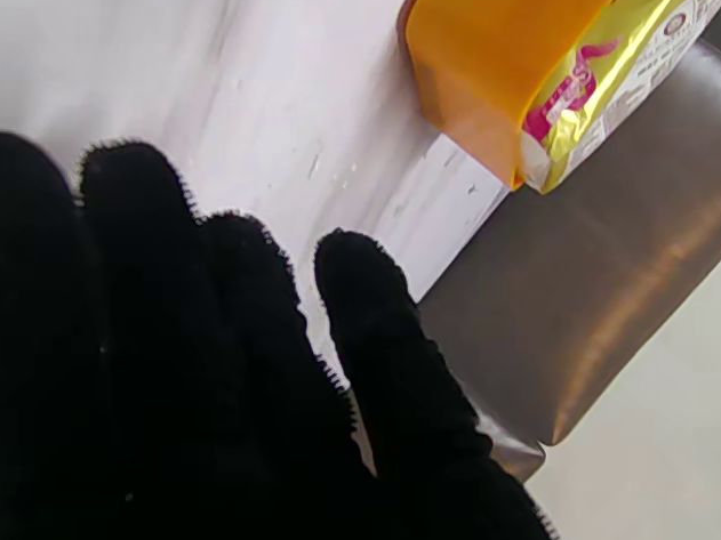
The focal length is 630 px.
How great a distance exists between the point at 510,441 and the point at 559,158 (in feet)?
1.237

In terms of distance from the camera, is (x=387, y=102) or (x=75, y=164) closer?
(x=75, y=164)

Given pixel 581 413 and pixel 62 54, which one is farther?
pixel 581 413

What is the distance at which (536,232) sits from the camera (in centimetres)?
58.7

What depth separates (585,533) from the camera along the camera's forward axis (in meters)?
0.529

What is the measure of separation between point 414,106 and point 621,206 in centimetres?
33.7

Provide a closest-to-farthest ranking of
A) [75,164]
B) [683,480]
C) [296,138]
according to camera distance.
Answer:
[75,164] < [296,138] < [683,480]

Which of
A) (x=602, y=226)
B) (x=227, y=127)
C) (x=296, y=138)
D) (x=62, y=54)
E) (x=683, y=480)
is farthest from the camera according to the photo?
(x=602, y=226)

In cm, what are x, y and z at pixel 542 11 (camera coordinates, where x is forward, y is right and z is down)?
(22.6, 6.6, -9.3)

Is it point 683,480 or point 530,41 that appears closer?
point 530,41

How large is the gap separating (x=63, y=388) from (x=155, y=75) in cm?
12.4

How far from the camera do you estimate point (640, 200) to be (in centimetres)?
56.7

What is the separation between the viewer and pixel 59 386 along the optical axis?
6.5 centimetres

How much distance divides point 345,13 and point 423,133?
0.423ft

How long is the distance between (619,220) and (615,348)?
0.116 metres

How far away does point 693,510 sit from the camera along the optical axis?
51.0cm

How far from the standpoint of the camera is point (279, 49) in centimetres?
20.1

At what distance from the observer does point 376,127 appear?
290 millimetres

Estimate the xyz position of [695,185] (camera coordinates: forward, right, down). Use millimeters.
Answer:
(558, 300, -76)

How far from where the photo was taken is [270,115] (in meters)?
0.221

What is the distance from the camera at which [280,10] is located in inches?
7.43

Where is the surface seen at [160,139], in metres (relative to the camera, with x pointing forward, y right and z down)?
(0.185, -0.059, -0.038)

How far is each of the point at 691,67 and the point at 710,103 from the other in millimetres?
38
